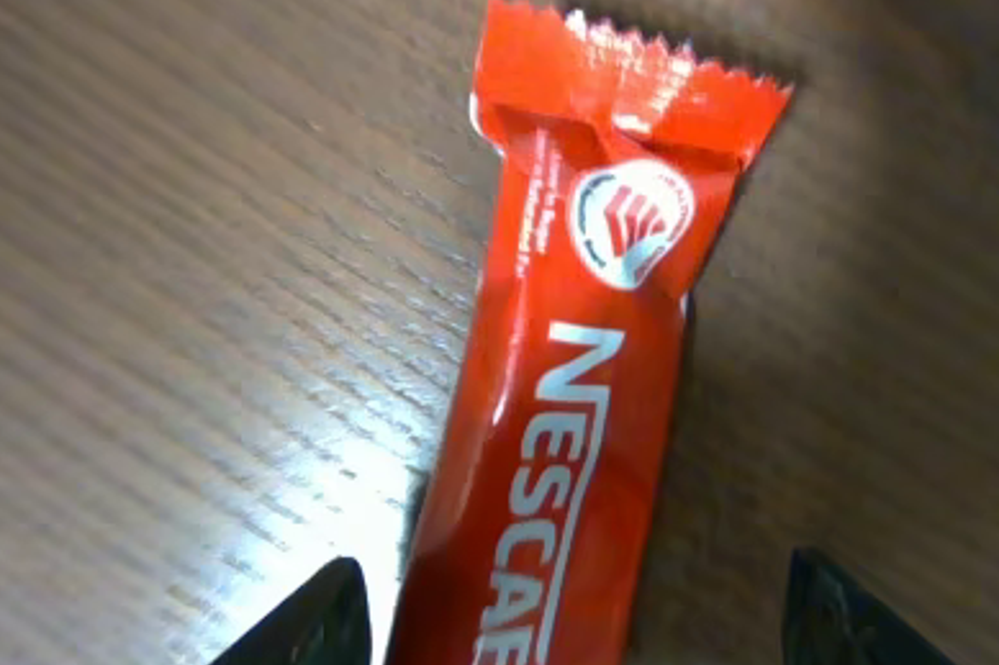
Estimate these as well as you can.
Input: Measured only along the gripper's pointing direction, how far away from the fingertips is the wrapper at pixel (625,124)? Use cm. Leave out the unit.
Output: 2.0
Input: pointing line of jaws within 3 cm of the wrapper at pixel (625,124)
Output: No
